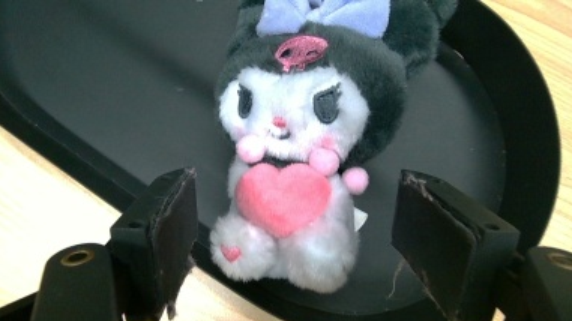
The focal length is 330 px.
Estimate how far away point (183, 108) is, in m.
0.162
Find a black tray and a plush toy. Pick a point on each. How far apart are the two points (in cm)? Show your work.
Black tray: pixel (101, 68), depth ≈ 16.6 cm
Plush toy: pixel (325, 59), depth ≈ 10.8 cm
Gap across the image ≈ 10.6 cm
Depth gap = 16.6 − 10.8 = 5.8 cm
Straight-line distance = √(gap across the image² + depth gap²) = √(10.6² + 5.8²) = 12.1 cm
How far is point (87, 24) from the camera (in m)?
0.168
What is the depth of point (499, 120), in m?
0.155
